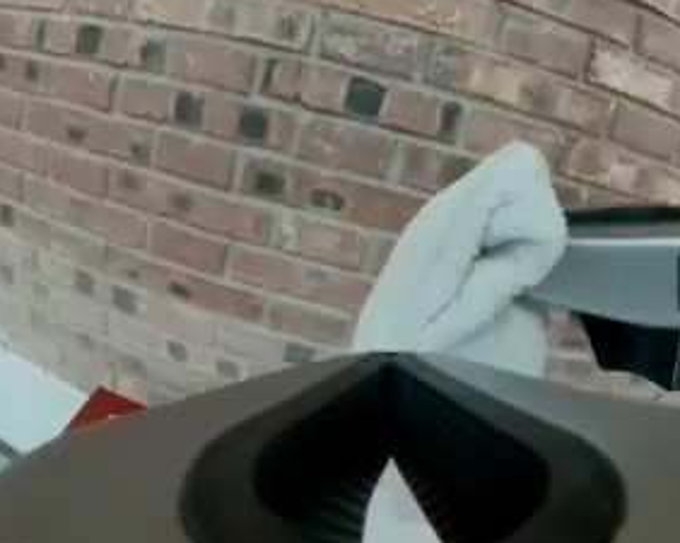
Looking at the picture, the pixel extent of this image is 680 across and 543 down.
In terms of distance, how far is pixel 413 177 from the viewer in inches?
15.86

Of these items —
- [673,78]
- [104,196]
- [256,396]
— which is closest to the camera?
[256,396]

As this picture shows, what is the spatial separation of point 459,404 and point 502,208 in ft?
0.19

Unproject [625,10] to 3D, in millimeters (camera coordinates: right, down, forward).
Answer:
(342, -292, 279)

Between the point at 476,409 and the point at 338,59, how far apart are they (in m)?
0.38

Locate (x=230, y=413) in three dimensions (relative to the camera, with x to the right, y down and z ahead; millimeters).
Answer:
(-24, 31, 80)

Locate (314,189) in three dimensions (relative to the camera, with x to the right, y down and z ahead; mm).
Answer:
(-31, -95, 423)

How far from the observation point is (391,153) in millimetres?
393

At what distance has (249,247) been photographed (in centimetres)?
46.6

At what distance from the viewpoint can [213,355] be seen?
0.55 metres

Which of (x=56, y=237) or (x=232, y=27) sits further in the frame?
(x=56, y=237)

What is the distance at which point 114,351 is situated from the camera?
582mm

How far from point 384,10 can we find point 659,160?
1.324ft

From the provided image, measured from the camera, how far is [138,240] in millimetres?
485

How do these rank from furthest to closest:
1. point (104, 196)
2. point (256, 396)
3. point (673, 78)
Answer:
point (104, 196)
point (673, 78)
point (256, 396)

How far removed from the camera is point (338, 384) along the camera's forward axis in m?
0.10

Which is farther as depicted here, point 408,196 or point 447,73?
point 408,196

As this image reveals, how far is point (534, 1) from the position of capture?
295mm

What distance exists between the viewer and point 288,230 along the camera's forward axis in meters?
0.45

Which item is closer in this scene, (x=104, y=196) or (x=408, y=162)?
(x=408, y=162)

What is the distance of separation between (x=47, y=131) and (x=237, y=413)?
0.58 meters

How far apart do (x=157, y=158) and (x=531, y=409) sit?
0.48m

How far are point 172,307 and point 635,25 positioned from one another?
0.73 m
